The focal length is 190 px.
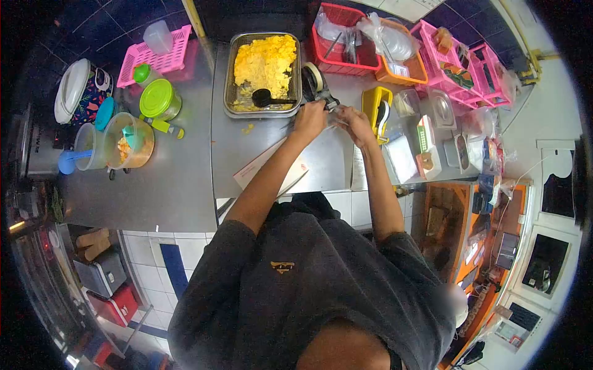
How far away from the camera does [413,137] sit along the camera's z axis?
62.1cm

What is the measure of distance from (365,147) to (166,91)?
55.2cm

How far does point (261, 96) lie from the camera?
48.9cm

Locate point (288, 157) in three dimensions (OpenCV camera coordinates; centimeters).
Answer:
(-2.0, -5.9, 41.9)

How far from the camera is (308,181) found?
1.881ft

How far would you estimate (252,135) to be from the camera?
59.6 cm

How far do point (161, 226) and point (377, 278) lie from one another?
63.3 cm

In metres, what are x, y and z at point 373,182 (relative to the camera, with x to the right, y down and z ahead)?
(0.185, -0.003, 0.439)

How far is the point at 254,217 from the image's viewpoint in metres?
0.37

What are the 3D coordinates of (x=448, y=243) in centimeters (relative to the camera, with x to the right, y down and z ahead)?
(133.0, 52.8, 122.0)

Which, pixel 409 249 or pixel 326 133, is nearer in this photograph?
pixel 409 249

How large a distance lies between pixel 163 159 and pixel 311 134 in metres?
0.46

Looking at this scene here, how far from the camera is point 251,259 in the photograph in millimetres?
270

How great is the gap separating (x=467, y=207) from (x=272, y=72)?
1.24m

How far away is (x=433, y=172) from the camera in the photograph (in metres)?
0.64

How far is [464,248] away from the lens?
801mm

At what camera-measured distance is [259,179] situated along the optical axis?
0.39 metres

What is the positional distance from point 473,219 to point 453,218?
398 mm

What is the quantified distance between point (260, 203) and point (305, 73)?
1.248 feet
